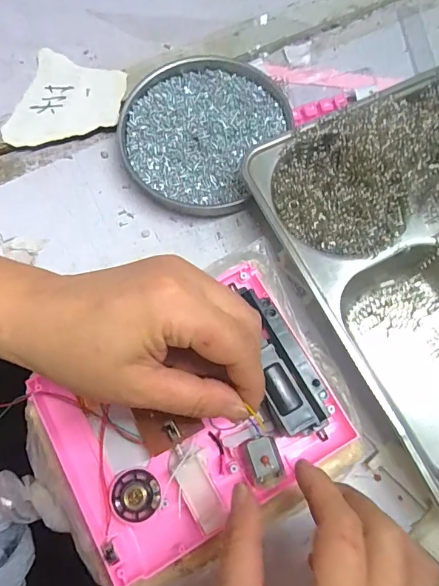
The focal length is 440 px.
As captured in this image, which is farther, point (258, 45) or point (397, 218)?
point (258, 45)

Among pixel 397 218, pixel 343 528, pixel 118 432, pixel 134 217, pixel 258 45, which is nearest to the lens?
pixel 343 528

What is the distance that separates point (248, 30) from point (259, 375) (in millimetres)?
331

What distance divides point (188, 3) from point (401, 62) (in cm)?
20.1

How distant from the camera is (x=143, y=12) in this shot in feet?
1.320

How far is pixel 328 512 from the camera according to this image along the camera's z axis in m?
0.195

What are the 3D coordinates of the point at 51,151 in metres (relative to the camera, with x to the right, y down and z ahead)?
(-0.142, -0.119, 0.368)

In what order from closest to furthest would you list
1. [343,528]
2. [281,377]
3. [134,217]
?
[343,528] → [281,377] → [134,217]

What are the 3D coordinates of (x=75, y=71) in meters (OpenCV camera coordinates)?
(-0.126, -0.193, 0.381)

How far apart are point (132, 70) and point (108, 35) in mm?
44

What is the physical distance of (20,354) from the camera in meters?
0.208

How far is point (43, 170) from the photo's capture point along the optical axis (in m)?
0.365

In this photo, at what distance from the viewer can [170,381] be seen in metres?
0.207

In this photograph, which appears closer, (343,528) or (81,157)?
(343,528)

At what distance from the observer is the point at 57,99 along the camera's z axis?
0.373 metres

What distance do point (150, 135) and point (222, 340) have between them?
0.229 metres

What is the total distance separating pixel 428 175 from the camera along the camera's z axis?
0.999 feet

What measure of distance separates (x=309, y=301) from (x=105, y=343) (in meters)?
0.181

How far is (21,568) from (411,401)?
0.933 feet

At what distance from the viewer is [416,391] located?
30.9 cm

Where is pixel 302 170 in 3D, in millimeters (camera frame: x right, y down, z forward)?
(61, -89, 318)

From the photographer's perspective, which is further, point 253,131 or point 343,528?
point 253,131

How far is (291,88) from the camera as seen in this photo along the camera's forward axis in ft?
1.250
